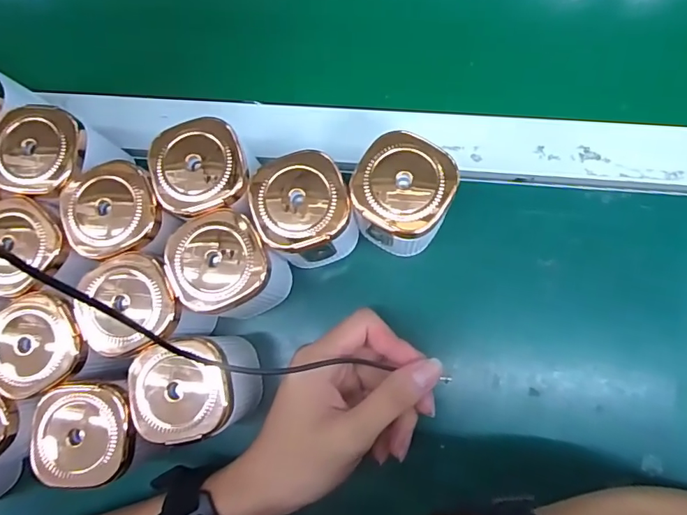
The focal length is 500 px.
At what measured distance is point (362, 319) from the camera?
281 mm

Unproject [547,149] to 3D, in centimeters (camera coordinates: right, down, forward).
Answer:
(13.6, -7.2, 33.5)

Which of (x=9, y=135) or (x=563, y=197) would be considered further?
(x=563, y=197)

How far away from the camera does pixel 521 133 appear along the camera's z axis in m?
0.341

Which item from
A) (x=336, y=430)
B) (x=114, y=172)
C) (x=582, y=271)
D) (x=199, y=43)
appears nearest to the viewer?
(x=336, y=430)

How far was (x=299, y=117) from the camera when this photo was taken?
0.348 m

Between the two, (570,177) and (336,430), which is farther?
(570,177)

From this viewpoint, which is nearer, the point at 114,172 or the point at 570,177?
the point at 114,172

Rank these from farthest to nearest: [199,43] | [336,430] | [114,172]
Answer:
[199,43]
[114,172]
[336,430]

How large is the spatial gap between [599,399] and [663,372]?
0.043 m

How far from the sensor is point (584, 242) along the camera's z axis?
33.0 centimetres

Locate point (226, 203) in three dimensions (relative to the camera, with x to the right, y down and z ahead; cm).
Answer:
(-6.7, -3.1, 28.8)

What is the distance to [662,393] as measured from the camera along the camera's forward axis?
311 millimetres

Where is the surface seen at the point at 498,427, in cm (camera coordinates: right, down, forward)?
(9.8, 10.7, 31.7)

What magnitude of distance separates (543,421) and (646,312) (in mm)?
96

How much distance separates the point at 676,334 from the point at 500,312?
108mm

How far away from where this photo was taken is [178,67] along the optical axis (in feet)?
3.171

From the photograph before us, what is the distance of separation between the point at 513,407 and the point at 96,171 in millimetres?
293

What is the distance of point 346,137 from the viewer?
35.0cm

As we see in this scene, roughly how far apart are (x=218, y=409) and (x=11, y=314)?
132 mm

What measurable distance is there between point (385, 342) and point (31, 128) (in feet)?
0.812

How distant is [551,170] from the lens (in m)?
0.334

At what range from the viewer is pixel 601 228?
33.0cm
